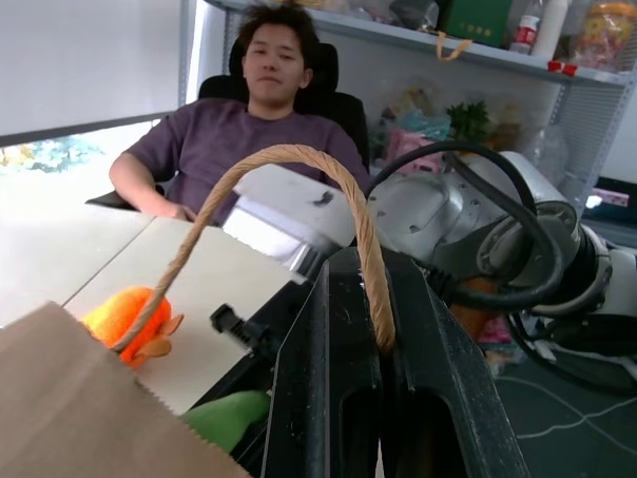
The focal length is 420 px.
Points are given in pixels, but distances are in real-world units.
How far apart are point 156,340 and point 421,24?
1321 millimetres

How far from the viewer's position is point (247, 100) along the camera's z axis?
0.978 meters

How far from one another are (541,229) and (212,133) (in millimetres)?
854

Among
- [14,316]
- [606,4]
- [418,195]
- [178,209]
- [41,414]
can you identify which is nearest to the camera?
[41,414]

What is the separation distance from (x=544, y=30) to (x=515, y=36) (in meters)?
0.085

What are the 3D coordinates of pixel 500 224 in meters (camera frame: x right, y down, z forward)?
(0.100, -0.008, 0.226)

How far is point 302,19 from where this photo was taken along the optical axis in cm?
90.7

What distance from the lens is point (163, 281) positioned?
0.122 metres

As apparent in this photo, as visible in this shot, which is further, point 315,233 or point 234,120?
point 234,120

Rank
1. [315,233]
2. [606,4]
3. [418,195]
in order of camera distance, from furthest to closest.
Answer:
[606,4] → [418,195] → [315,233]

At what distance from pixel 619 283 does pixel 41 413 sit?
0.320 meters

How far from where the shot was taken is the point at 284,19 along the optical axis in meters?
0.901

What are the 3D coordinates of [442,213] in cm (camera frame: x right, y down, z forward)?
(7.0, -1.4, 23.4)

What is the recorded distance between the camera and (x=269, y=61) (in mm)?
902

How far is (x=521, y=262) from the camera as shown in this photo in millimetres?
231

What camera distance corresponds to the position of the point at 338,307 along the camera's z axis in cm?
6.7

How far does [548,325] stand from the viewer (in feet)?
0.981

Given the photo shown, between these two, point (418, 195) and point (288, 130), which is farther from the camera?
point (288, 130)

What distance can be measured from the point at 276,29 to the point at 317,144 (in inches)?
10.32

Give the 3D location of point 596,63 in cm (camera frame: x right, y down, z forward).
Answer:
(88.0, -55.5, 128.9)

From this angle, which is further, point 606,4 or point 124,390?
point 606,4

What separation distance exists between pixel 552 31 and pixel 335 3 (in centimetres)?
67.7

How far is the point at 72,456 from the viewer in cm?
6.8
